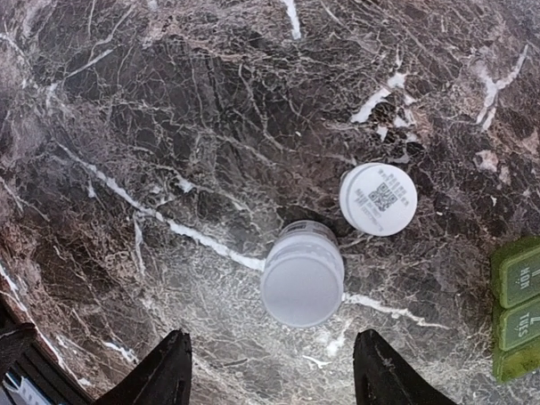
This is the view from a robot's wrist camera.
If the photo were rotated a quarter turn clockwise, would the green pill organiser at (x=524, y=264) end up nearer the top or bottom?
Answer: Bottom.
Of right or left, which half of the picture lacks the white cap at (x=378, y=191)?
Answer: Left.
